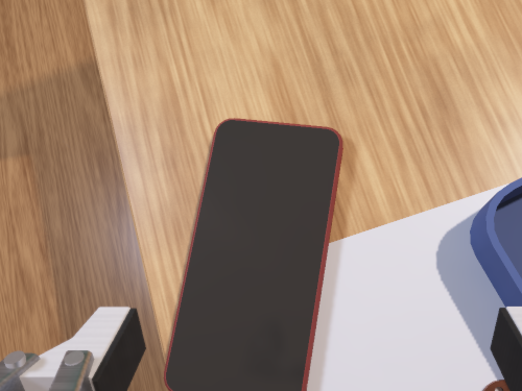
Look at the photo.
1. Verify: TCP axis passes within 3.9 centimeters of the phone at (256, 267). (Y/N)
N
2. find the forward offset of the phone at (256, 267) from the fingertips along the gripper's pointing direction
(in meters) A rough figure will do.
0.10 meters
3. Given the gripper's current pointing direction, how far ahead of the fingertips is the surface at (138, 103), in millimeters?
185 millimeters
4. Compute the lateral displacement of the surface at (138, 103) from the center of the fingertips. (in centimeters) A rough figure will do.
left: 11 centimeters
